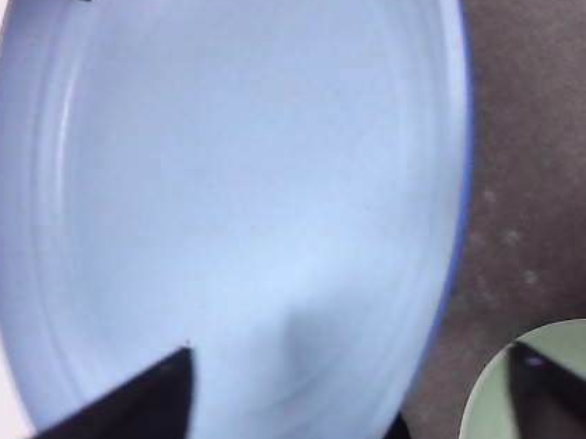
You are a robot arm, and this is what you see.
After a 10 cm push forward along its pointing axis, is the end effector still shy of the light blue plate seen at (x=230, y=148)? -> nope
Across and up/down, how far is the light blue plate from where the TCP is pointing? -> 3.3 cm left, 3.4 cm up
